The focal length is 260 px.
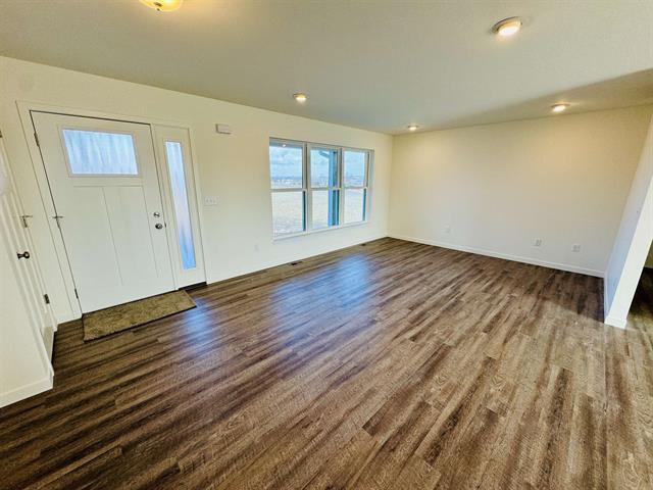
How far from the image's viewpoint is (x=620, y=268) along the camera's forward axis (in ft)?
8.92

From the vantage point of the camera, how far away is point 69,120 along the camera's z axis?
2492 millimetres

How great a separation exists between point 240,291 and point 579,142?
5.47 metres

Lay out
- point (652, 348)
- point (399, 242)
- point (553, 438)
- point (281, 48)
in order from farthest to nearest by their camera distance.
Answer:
1. point (399, 242)
2. point (652, 348)
3. point (281, 48)
4. point (553, 438)

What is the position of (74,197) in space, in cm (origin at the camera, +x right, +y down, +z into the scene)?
(-254, -48, 261)

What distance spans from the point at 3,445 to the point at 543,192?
21.4ft

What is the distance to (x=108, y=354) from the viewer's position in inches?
88.7

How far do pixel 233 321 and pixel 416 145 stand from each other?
5211mm

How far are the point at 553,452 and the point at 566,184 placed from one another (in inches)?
167

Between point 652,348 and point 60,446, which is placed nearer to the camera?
point 60,446

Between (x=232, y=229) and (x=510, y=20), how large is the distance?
3566 mm

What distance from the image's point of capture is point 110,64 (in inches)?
90.7

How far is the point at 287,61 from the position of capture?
7.29 feet

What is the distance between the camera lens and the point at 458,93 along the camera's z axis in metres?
2.98

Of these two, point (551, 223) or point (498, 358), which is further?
point (551, 223)

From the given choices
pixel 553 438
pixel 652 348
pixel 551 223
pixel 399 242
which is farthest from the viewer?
pixel 399 242

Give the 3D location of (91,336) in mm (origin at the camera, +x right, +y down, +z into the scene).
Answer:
(-2252, 875, 2475)

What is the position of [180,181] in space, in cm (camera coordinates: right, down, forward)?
(-184, -80, 325)

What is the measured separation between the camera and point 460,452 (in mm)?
1468

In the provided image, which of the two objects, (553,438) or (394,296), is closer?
(553,438)

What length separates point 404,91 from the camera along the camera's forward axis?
2934 mm

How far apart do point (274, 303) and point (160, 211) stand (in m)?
1.78

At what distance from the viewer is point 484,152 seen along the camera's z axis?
484 cm
